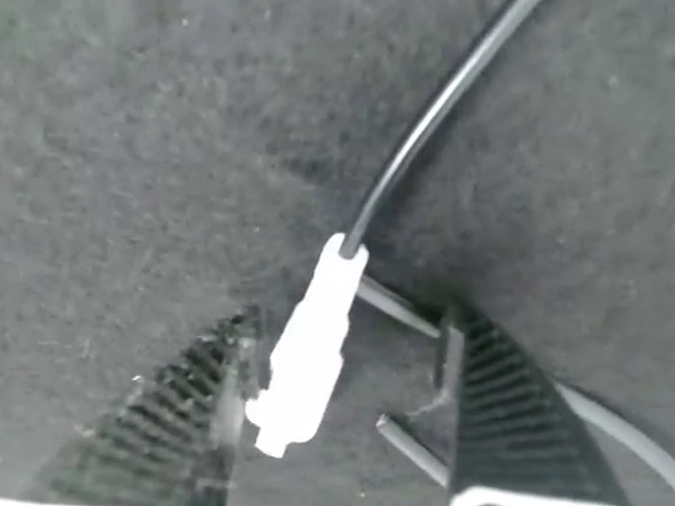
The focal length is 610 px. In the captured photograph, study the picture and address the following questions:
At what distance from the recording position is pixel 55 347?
0.464ft

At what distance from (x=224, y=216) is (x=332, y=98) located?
3.2 centimetres

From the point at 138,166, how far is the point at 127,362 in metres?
0.057

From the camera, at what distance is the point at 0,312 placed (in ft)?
0.444

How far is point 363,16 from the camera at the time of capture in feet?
0.279

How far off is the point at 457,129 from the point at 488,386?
42 mm

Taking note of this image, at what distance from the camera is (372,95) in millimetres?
93

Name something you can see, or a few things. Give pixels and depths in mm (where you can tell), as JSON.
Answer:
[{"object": "cable", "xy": [464, 79]}, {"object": "white plug", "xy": [306, 359], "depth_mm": 112}]

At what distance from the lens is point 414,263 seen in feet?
0.371

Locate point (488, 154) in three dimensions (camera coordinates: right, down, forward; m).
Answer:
(0.024, -0.016, 0.097)

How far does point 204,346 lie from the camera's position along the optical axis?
0.111 m

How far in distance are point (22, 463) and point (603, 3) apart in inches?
7.46

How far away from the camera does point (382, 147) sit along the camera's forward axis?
0.322 ft

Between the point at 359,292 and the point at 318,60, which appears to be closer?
the point at 318,60

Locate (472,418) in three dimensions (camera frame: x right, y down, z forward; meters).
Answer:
(0.020, 0.025, 0.094)

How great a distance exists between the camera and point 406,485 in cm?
16.4

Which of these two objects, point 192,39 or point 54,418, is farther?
point 54,418

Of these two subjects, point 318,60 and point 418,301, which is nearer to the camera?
point 318,60
